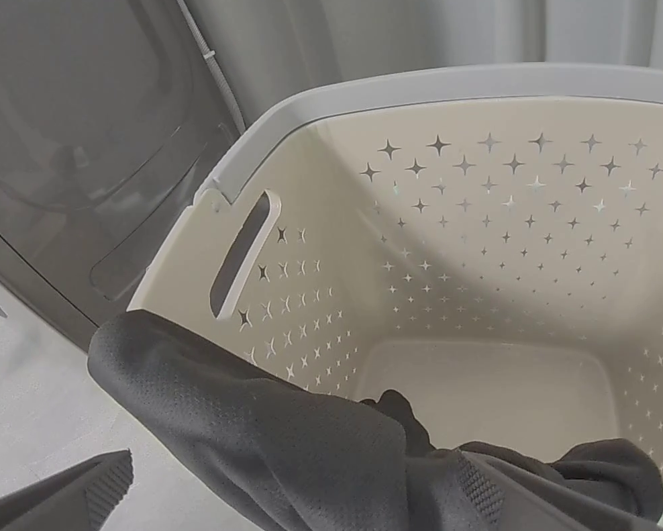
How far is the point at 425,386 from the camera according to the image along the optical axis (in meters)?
0.441

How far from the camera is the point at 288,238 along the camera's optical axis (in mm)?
280

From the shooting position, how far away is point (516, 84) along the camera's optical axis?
0.222m

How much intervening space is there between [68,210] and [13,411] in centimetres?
67.9

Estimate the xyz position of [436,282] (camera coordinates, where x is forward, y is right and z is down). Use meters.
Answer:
(0.394, 0.120, 0.019)

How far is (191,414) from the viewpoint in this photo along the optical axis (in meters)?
0.100

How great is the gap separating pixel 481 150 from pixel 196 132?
1.124 feet

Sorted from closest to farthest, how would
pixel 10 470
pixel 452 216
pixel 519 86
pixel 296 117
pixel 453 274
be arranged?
pixel 519 86 → pixel 296 117 → pixel 452 216 → pixel 453 274 → pixel 10 470

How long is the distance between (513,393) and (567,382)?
72mm

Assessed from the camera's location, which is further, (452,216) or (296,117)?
(452,216)

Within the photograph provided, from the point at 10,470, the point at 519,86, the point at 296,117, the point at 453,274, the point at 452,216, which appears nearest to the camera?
the point at 519,86

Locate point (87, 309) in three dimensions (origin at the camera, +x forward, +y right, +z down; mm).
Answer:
(289, -237, 42)

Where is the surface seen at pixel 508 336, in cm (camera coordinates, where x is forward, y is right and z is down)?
(43.0, 23.3, 9.0)

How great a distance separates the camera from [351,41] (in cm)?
48.8

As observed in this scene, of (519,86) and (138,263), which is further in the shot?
(138,263)

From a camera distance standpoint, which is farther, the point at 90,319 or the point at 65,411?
the point at 65,411

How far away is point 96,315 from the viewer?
29.9 centimetres

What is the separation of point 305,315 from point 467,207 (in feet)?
0.574

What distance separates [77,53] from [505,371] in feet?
1.982

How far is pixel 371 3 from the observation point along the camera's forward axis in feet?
1.499

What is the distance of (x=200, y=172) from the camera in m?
0.433

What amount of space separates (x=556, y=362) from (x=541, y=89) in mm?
341

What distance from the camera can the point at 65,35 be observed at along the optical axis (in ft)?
0.772
